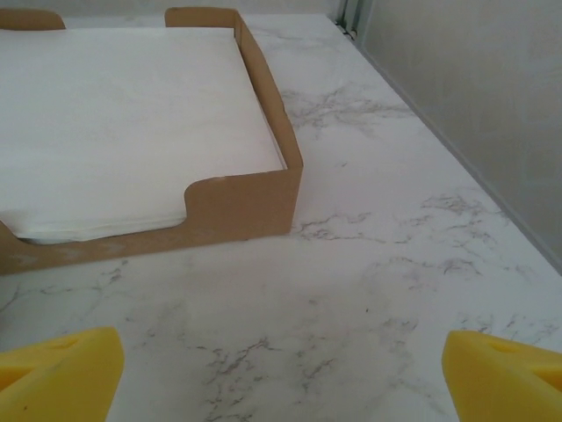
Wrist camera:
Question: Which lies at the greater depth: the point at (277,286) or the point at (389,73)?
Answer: point at (389,73)

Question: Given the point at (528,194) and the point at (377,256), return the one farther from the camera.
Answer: point at (528,194)

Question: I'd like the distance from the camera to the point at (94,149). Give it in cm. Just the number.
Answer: 19.6

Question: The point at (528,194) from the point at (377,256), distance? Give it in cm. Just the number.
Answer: 18.3

